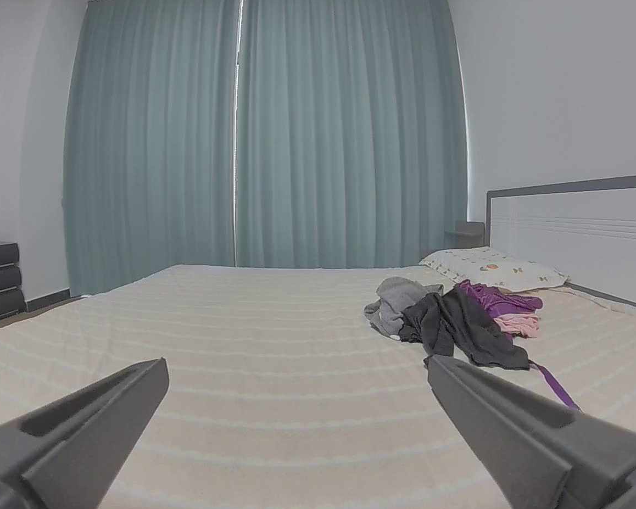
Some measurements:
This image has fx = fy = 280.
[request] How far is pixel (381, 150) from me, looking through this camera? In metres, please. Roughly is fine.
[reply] 1.90m.
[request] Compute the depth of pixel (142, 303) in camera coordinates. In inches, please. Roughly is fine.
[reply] 37in.
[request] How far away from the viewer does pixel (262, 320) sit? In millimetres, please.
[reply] 852mm.
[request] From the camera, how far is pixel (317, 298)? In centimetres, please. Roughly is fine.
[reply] 110cm.
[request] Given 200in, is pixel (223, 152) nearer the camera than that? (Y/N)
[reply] Y.
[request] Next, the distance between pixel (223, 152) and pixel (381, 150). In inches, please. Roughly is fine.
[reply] 44in.
